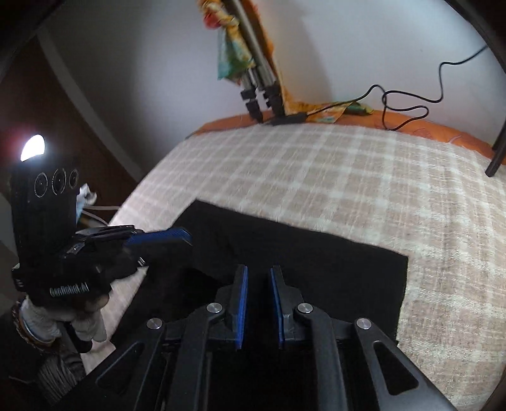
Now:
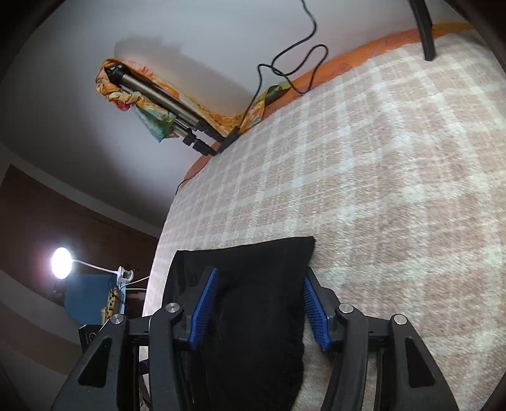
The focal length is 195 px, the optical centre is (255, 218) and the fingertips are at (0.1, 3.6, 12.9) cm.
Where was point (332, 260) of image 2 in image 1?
[409, 279]
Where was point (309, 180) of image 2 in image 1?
[394, 207]
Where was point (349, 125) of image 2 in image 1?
[429, 184]
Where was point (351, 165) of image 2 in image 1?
[428, 215]
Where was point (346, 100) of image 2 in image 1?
[429, 163]
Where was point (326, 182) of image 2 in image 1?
[408, 217]
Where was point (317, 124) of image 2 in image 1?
[403, 165]
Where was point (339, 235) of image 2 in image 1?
[415, 262]
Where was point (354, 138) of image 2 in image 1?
[431, 197]
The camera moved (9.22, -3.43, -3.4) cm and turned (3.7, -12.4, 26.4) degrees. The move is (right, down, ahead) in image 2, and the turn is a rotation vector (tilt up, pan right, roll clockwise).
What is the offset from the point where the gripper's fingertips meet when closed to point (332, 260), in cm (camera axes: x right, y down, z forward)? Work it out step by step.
In image 1: (409, 279)
Lens distortion: too large to triangulate
Depth ≈ 11.5 cm
Right of the camera ≈ 4.9 cm
Down from the camera ≈ 2.7 cm
Offset = (right, down, depth) − fingertips = (4.9, 2.7, 11.5) − (0.1, 3.6, 12.9) = (4.8, -0.9, -1.4) cm
Between the fingers? maybe
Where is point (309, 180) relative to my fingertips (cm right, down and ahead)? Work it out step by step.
In image 1: (394, 207)
Lens distortion: too large to triangulate
Depth ≈ 14.4 cm
Right of the camera = (x − centre x) × depth ÷ focal length = (309 − 255) × 14.4 ÷ 195 = 4.0 cm
Down from the camera = (y − centre y) × depth ÷ focal length = (180 − 218) × 14.4 ÷ 195 = -2.8 cm
Offset = (right, down, depth) − fingertips = (4.0, -2.8, 14.4) − (0.1, 3.6, 12.9) = (3.9, -6.4, 1.5) cm
Between the fingers? no
